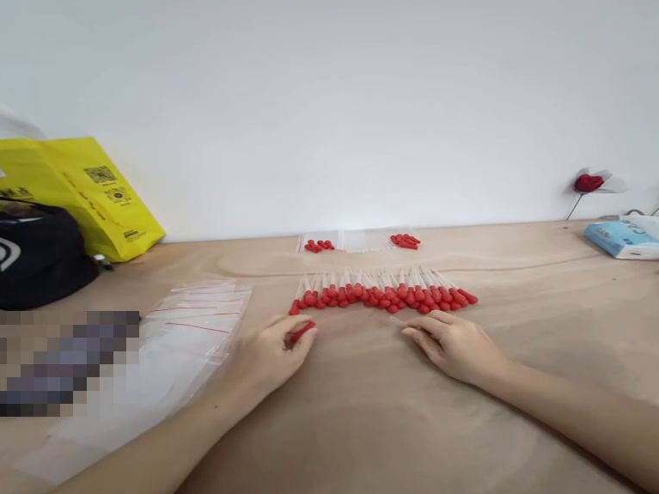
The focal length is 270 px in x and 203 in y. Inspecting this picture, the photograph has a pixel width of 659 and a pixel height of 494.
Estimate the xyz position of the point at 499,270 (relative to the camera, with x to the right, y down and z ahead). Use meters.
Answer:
(0.302, 0.055, 0.441)

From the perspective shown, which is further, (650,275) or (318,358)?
(650,275)

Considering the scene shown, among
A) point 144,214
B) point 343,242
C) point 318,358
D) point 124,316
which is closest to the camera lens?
point 318,358

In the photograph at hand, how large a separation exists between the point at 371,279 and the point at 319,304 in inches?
3.97

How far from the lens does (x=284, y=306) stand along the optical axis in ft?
1.38

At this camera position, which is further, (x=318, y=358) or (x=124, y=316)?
(x=124, y=316)

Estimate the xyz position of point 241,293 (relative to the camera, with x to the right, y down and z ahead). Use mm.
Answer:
(-137, 101, 463)

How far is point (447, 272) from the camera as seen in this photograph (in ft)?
1.48

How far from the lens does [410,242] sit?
21.74 inches

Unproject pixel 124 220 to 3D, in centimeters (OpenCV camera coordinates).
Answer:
(-43.3, -7.5, 65.8)

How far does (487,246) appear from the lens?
1.722 feet

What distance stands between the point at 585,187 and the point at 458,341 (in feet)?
1.95

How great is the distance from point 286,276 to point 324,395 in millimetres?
263

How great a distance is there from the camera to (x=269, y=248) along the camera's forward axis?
2.018 ft

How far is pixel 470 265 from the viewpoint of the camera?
1.519 ft

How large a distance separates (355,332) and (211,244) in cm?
46.2

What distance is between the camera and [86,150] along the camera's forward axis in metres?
0.58

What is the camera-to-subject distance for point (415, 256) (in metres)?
0.52

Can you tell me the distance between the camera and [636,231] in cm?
43.1

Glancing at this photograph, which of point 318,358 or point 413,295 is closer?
point 318,358

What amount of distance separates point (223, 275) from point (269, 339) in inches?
11.03

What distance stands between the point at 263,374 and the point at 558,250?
588 mm

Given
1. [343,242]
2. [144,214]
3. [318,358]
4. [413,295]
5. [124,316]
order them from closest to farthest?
1. [318,358]
2. [413,295]
3. [124,316]
4. [343,242]
5. [144,214]
